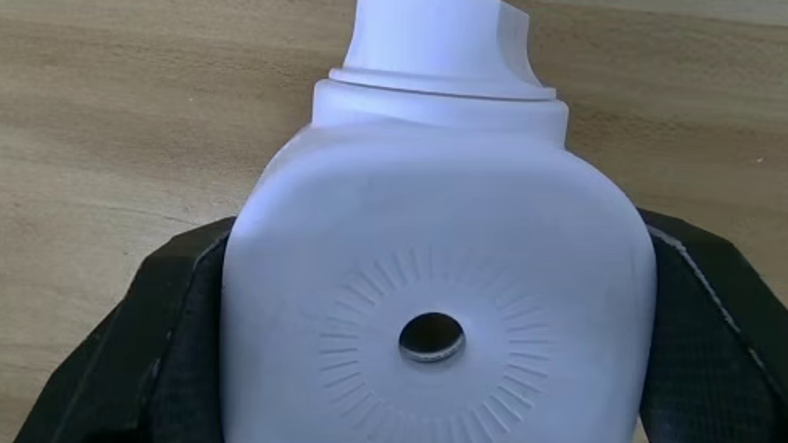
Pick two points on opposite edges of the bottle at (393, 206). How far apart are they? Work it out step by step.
Real span ~ 5.0 cm
Opposite edges: (252, 194), (645, 230)
Apparent span = sqrt((645 - 252)**2 + (230 - 194)**2) = 395 px
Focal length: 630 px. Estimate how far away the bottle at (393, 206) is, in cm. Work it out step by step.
Depth = focal length * real span / apparent span = 630 * 5.0 / 395 = 8.0 cm
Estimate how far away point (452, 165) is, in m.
0.075
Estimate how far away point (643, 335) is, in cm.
8.0
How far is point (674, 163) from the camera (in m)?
0.112
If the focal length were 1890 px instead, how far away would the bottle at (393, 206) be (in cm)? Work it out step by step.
Depth = focal length * real span / apparent span = 1890 * 5.0 / 395 = 23.9 cm
